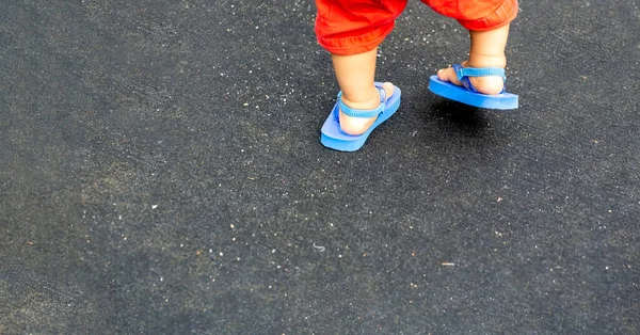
> Exceeds 0.028m in width: the blue flip-flop seen at (472, 91)?
yes
